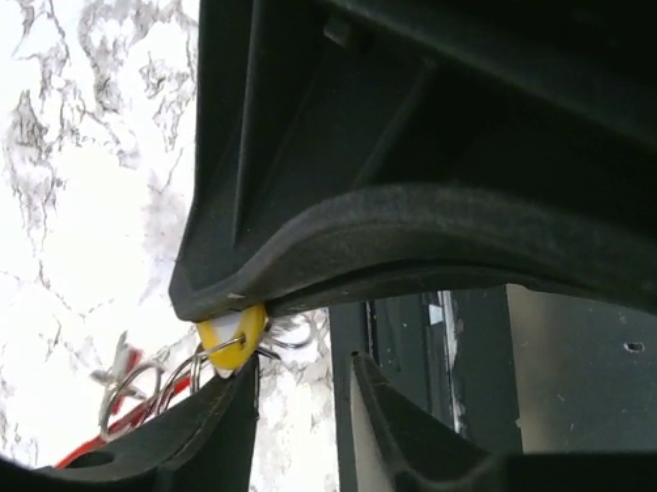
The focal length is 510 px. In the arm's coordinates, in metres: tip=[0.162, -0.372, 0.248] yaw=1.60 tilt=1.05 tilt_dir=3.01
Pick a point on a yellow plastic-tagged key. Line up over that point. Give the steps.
Yellow plastic-tagged key: at (248, 323)
Going straight down, the gripper lands at: (228, 371)
Error right in the picture ~ -0.021 m (measured in the arm's xy plane; from this camera angle, the point appears right of the landing spot)
Error up in the picture ~ 0.008 m
Picture right, in the arm's axes = (cos(yaw), sin(yaw)) = (cos(1.60), sin(1.60)) = (-0.029, 1.000)
Picture up, in the arm's axes = (-sin(yaw), cos(yaw)) = (-1.000, -0.029)
Move = error right * picture right + error up * picture up = -0.021 * (-0.029, 1.000) + 0.008 * (-1.000, -0.029) = (-0.007, -0.021) m
Target = tip + move = (0.162, -0.372) + (-0.007, -0.021) = (0.155, -0.393) m
Distance to move = sqrt((-0.007)**2 + (-0.021)**2) = 0.022 m
Already lined up (within 0.02 m)? 0.022 >= 0.02, so no
